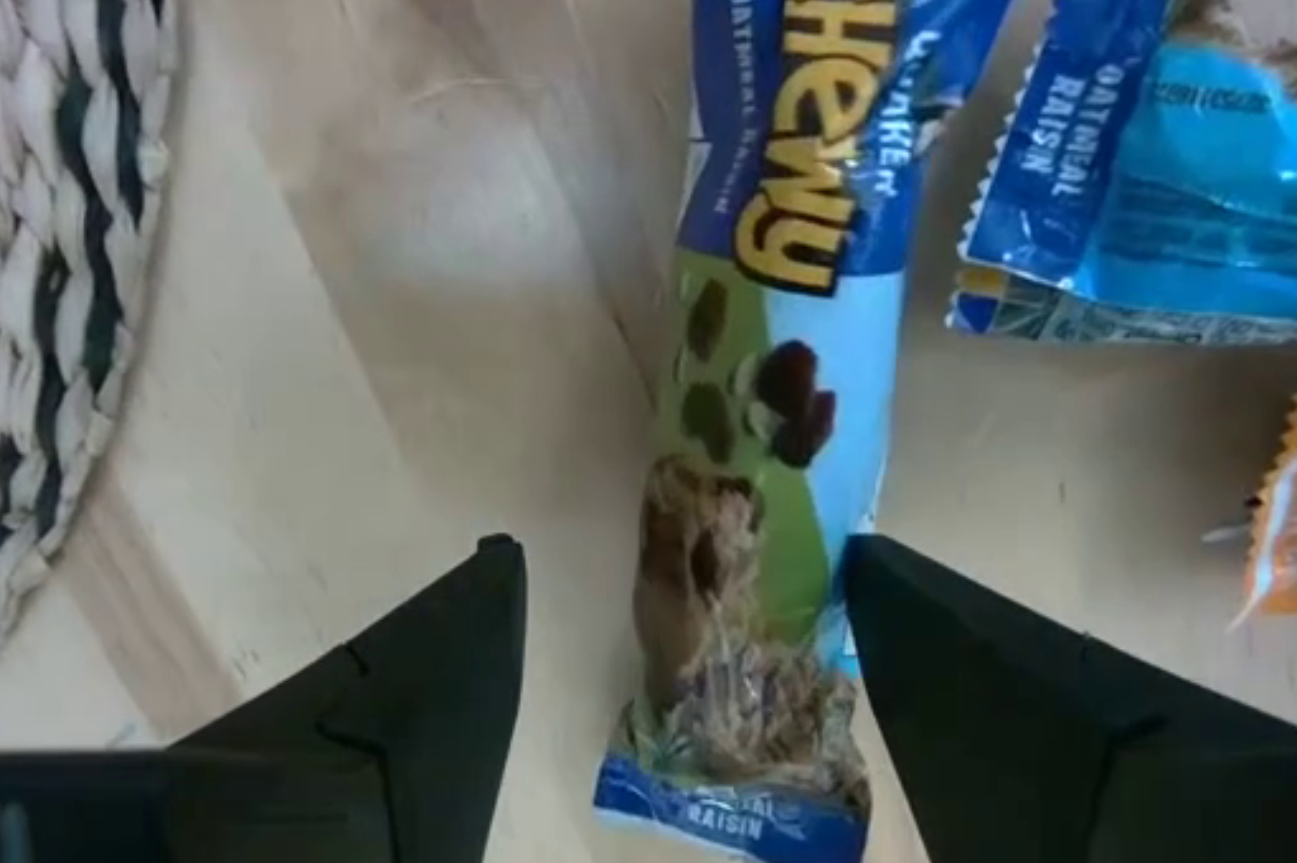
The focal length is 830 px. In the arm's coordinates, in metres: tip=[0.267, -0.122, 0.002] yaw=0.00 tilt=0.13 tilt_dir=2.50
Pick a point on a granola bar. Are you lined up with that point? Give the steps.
Granola bar: at (772, 369)
Where the gripper would land: (707, 579)
Offset right in the picture: about 0.006 m
Offset up in the picture: about 0.031 m
Picture right, in the arm's axes = (cos(yaw), sin(yaw)) = (cos(0.00), sin(0.00)) = (1.000, 0.000)
Picture up, in the arm's axes = (-sin(yaw), cos(yaw)) = (0.000, 1.000)
Move = offset right * picture right + offset up * picture up = 0.006 * (1.000, 0.000) + 0.031 * (0.000, 1.000) = (0.006, 0.031) m
Goal = tip + move = (0.267, -0.122) + (0.006, 0.031) = (0.273, -0.091) m
Distance to move = sqrt(0.006^2 + 0.031^2) = 0.032 m
Lined up (within 0.02 m)? 0.032 >= 0.02, so no
